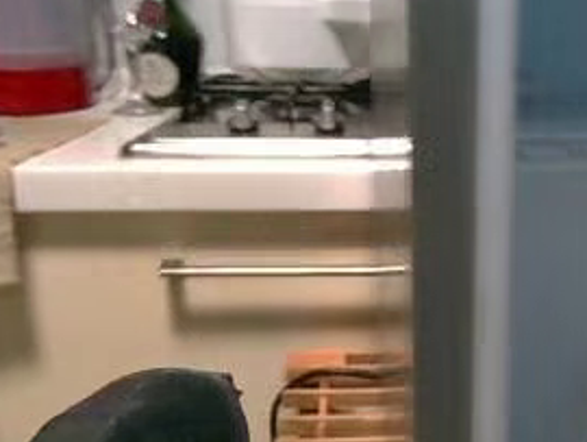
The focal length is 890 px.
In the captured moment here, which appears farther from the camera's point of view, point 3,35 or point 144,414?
point 3,35

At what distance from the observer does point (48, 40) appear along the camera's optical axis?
43.10 inches

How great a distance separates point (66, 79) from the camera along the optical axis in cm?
112.1

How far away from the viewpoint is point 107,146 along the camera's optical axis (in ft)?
2.841

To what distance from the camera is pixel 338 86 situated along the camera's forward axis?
103.0 cm

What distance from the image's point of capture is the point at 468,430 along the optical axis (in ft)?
1.085

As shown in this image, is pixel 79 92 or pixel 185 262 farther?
pixel 79 92

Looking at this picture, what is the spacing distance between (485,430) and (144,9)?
916mm

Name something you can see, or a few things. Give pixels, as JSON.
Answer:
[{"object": "worktop", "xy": [211, 173]}]

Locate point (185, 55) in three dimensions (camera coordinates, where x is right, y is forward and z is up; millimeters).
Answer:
(-129, 1168, 204)

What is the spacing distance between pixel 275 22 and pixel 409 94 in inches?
28.73

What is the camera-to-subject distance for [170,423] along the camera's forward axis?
8.6 centimetres

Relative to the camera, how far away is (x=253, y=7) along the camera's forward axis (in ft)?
3.354

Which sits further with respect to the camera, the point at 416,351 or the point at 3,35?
the point at 3,35

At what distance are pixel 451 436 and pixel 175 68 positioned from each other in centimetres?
89.2

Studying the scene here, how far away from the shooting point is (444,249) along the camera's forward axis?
0.315 metres

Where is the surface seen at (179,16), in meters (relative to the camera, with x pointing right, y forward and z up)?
(-0.136, 1.170, 0.252)

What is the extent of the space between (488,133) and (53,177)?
0.529 m
